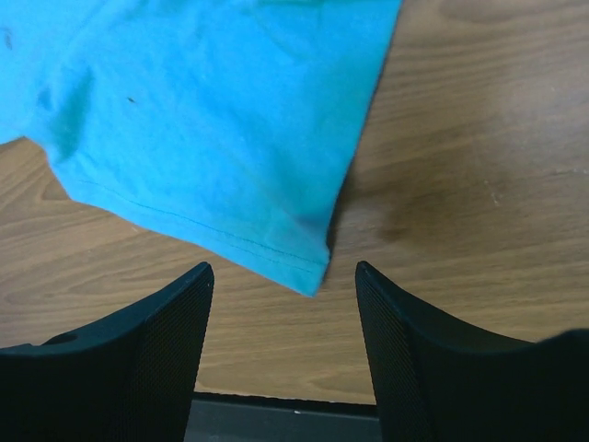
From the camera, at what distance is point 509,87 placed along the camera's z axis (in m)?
0.12

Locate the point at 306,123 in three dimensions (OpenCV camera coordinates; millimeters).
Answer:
(4, -41, 150)

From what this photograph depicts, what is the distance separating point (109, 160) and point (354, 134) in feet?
0.47

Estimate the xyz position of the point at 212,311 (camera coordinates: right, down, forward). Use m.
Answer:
(-0.055, 0.058, 0.235)

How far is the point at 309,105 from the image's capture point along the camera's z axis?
0.15 meters

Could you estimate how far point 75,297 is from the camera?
0.30 metres

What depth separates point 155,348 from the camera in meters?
0.09

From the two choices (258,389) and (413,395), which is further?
(258,389)

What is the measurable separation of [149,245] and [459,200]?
0.18 metres

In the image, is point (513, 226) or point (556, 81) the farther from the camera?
point (513, 226)

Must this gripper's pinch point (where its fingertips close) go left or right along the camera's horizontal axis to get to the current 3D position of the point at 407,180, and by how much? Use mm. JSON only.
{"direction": "right", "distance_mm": 51}

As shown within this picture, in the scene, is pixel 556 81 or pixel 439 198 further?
pixel 439 198

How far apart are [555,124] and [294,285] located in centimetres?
13.2

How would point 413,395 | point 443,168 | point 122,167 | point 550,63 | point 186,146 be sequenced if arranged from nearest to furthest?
point 413,395 < point 550,63 < point 443,168 < point 186,146 < point 122,167

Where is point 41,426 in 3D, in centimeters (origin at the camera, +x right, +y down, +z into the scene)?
(-4.0, 3.2, 5.7)

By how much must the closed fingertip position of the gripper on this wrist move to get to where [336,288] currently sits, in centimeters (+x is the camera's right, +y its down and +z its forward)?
(2.6, 1.4, 3.8)

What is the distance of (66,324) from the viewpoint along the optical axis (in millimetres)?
326

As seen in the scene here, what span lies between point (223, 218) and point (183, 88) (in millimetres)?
67

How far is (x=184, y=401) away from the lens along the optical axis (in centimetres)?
11.3

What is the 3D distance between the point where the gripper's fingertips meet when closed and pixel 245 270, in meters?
0.06

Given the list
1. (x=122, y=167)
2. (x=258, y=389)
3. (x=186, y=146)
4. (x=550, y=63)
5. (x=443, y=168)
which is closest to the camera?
(x=550, y=63)

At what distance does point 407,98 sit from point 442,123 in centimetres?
1.6

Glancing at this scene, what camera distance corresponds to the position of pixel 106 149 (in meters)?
0.20

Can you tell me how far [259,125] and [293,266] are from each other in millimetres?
73

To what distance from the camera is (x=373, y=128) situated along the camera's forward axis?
142mm

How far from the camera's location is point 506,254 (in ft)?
0.48

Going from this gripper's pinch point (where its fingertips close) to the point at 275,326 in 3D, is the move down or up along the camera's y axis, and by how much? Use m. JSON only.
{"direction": "down", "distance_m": 0.043}
